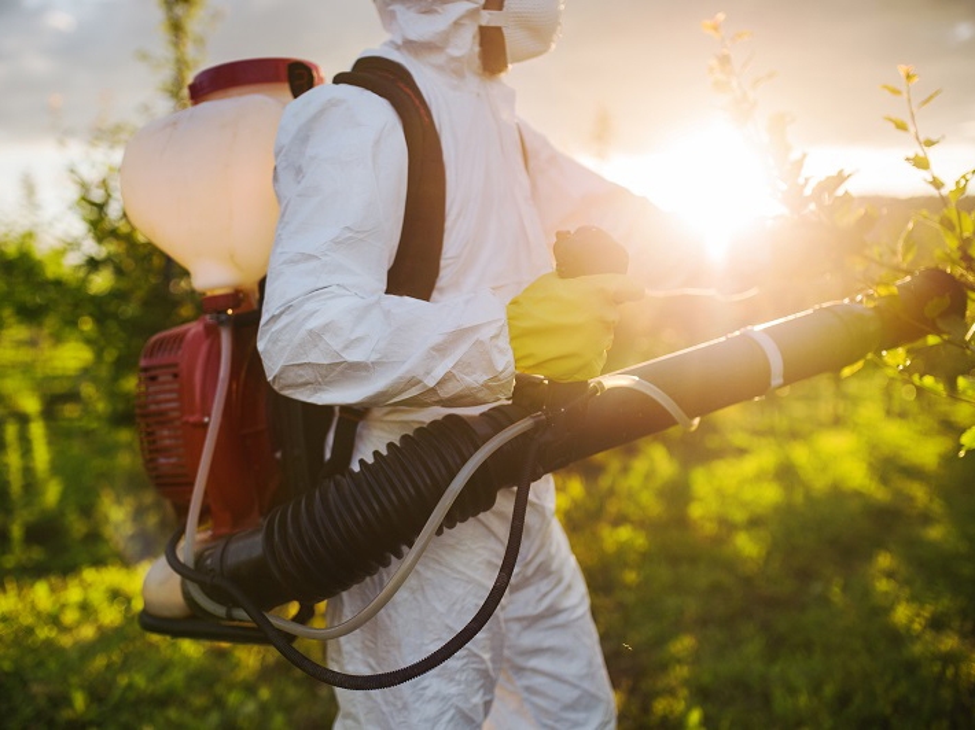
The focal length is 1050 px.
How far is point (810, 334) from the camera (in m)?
1.586
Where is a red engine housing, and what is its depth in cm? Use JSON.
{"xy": [188, 421], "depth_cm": 162.4}
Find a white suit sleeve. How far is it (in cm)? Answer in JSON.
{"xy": [352, 266], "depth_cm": 136.3}
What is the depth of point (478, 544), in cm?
160.0
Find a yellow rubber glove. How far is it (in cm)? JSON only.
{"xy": [567, 324], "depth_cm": 131.5}
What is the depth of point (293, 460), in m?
1.630
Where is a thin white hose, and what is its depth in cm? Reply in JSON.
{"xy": [208, 442], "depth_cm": 157.4}
